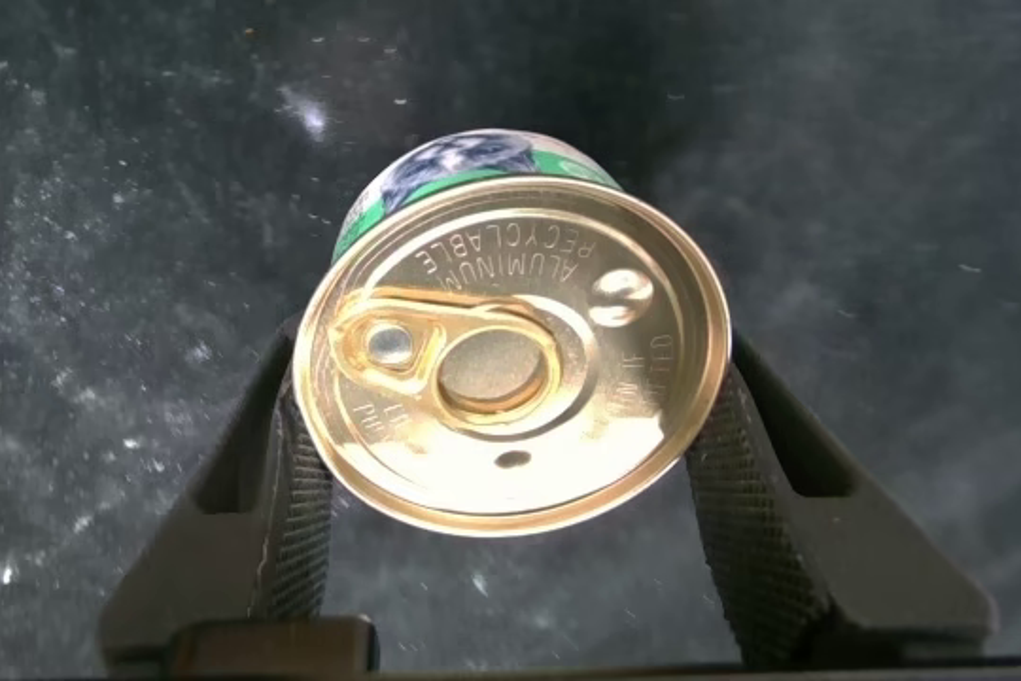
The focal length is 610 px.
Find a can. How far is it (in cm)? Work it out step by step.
Location: (515, 349)
Opposite edges: (394, 516), (615, 184)
Apparent size = sqrt((615 - 394)^2 + (516 - 184)^2) = 399 px
Real size ≈ 6.4 cm
Depth = focal length * real size / apparent size = 610 * 6.4 / 399 = 9.8 cm
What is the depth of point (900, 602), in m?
0.065
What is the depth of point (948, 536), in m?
0.210
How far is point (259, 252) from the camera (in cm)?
11.8
